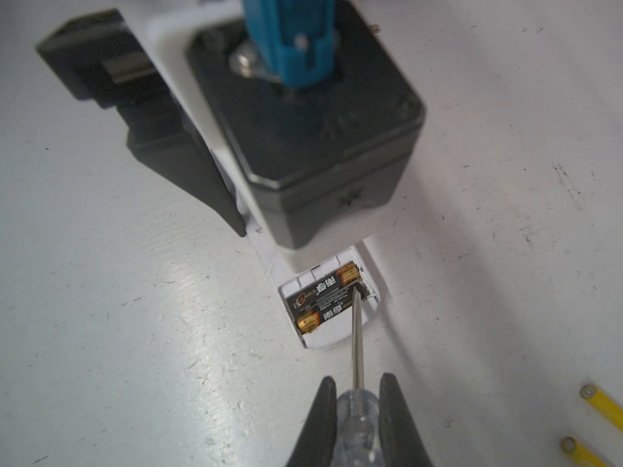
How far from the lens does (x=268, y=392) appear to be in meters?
0.151

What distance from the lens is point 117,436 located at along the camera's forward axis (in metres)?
0.151

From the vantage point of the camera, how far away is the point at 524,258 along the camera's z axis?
0.541 feet

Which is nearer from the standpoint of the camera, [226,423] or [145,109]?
[145,109]

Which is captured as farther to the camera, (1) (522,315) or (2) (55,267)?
(2) (55,267)

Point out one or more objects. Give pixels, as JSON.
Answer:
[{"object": "screwdriver", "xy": [359, 344]}]

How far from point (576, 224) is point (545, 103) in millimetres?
108

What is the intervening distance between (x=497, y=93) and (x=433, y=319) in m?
0.197

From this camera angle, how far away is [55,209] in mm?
196

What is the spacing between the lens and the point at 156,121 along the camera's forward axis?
4.11 inches

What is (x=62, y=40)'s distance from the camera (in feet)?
0.283

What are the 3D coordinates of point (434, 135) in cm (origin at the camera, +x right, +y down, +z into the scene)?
(10.1, -7.4, 20.1)

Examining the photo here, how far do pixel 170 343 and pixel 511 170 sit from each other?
0.265m

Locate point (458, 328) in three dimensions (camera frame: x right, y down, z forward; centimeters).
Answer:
(9.5, 5.8, 15.3)

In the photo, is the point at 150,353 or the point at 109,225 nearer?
the point at 150,353

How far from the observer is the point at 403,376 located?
0.482 ft

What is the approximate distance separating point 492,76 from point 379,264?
0.198 metres

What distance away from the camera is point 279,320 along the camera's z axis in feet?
0.536
